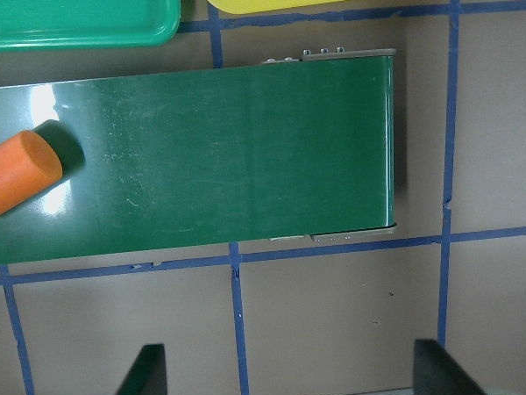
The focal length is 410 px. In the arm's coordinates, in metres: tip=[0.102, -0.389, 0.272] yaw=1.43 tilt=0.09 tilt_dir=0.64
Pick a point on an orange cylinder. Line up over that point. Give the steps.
Orange cylinder: at (22, 166)
Spot straight below the gripper: (256, 228)
Offset right in the picture ~ -0.186 m
Offset up in the picture ~ 0.063 m
Picture right, in the arm's axes = (cos(yaw), sin(yaw)) = (cos(1.43), sin(1.43)) = (0.140, 0.990)
Picture up, in the arm's axes = (-sin(yaw), cos(yaw)) = (-0.990, 0.140)
Move = offset right * picture right + offset up * picture up = -0.186 * (0.140, 0.990) + 0.063 * (-0.990, 0.140) = (-0.088, -0.175) m
Target = tip + move = (0.102, -0.389) + (-0.088, -0.175) = (0.014, -0.564) m
Length of the move = sqrt((-0.088)**2 + (-0.175)**2) = 0.196 m
Lined up to begin with (within 0.02 m)? 0.196 >= 0.02, so no
